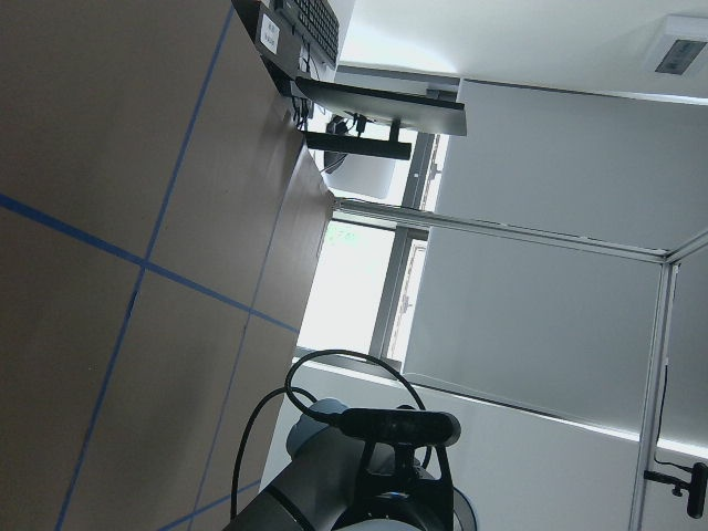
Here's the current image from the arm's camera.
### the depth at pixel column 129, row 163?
Along the camera's viewing axis, pixel column 129, row 163 is 0.579 m out.

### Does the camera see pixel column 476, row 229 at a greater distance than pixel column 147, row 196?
yes

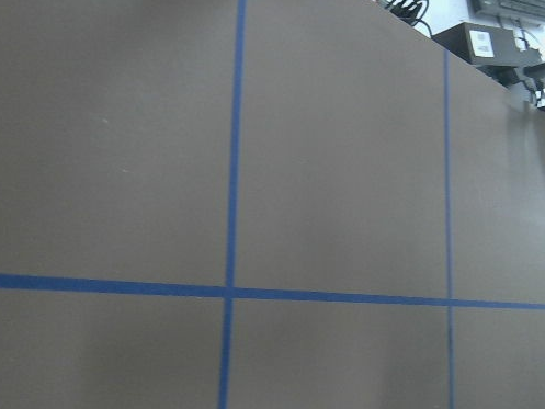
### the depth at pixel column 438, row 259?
Along the camera's viewing axis, pixel column 438, row 259 is 0.706 m out.

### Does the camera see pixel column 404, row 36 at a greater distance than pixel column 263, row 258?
yes

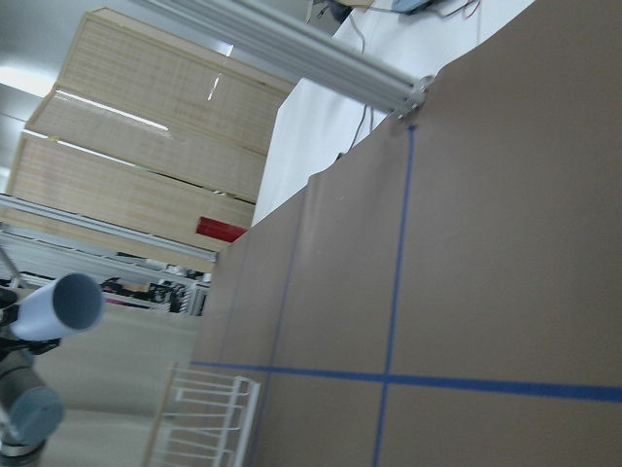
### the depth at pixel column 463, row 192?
Along the camera's viewing axis, pixel column 463, row 192 is 0.466 m out.

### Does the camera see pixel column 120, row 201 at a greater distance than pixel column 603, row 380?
yes

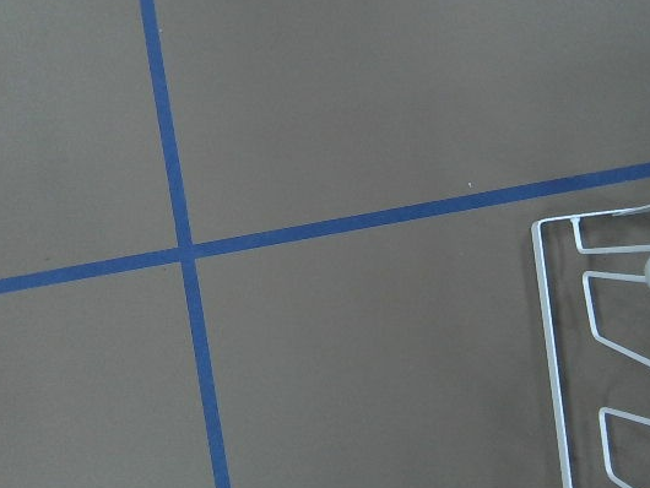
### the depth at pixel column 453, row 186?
Along the camera's viewing axis, pixel column 453, row 186 is 0.391 m out.

